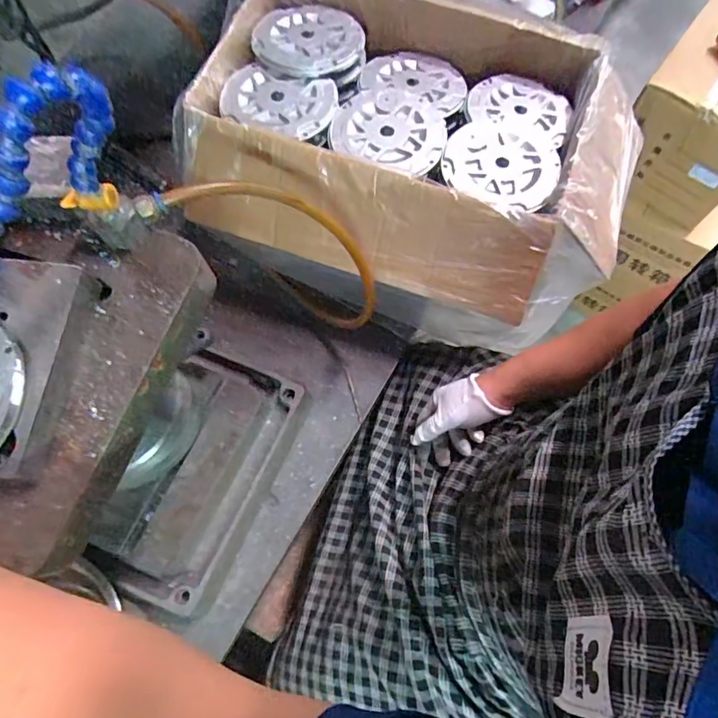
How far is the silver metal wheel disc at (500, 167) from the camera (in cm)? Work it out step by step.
Edge pixels: (446, 143), (555, 190)
Real span ≈ 13.7 cm
Span in the image = sqrt((555 - 446)^2 + (190 - 143)^2) = 119 px
Focal length ≈ 480 px
Depth = focal length * real span / span in the image = 480 * 13.7 / 119 = 55.3 cm
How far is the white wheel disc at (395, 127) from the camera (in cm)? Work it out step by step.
Edge pixels: (336, 110), (445, 147)
Real span ≈ 13.9 cm
Span in the image = sqrt((445 - 336)^2 + (147 - 110)^2) = 115 px
Depth = focal length * real span / span in the image = 480 * 13.9 / 115 = 58.0 cm
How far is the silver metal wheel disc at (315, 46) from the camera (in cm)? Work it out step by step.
Edge pixels: (250, 40), (366, 40)
Real span ≈ 14.5 cm
Span in the image = 366 - 250 = 116 px
Depth = focal length * real span / span in the image = 480 * 14.5 / 116 = 60.0 cm
